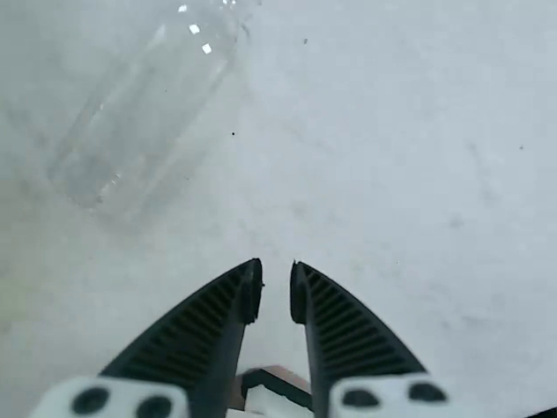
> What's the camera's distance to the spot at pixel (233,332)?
The camera is 0.110 metres from the spot at pixel (233,332).
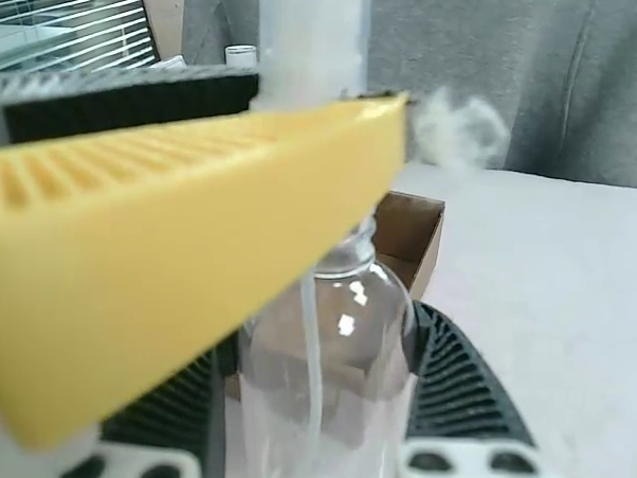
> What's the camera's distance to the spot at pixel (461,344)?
The camera is 0.108 metres from the spot at pixel (461,344).
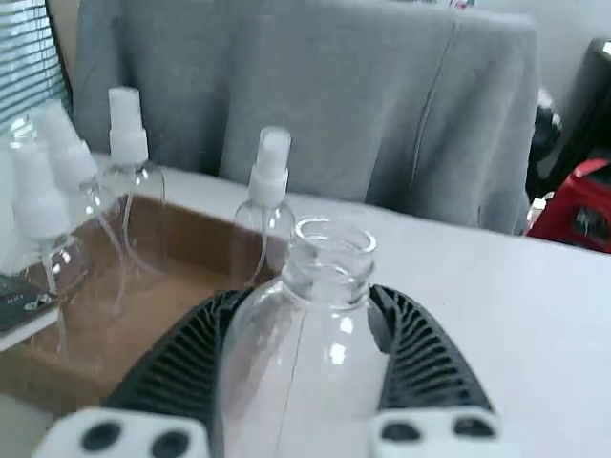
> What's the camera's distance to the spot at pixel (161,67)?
The camera is 0.465 metres from the spot at pixel (161,67).
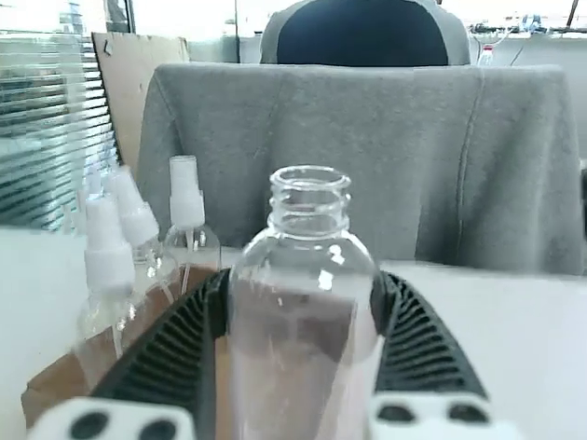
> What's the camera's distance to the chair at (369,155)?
The camera is 0.447 metres from the chair at (369,155).
